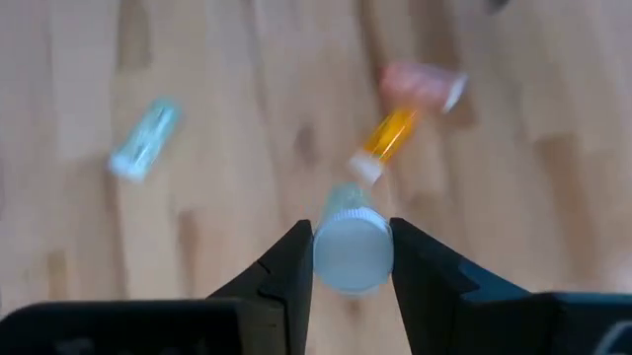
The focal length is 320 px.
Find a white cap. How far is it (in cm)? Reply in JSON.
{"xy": [354, 251], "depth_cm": 9.6}
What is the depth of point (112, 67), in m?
0.267
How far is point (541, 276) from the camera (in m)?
0.257
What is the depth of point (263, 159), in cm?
26.2
